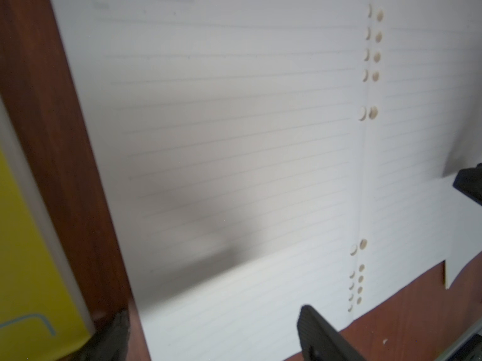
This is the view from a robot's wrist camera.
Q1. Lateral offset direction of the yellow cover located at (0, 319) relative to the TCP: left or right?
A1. left

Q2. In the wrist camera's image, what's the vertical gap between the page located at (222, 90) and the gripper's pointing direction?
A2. 8.3 centimetres up

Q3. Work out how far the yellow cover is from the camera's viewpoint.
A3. 7.6 centimetres

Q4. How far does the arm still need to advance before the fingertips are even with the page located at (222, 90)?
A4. 3.8 centimetres

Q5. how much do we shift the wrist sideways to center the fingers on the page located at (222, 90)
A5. 0.2 centimetres right

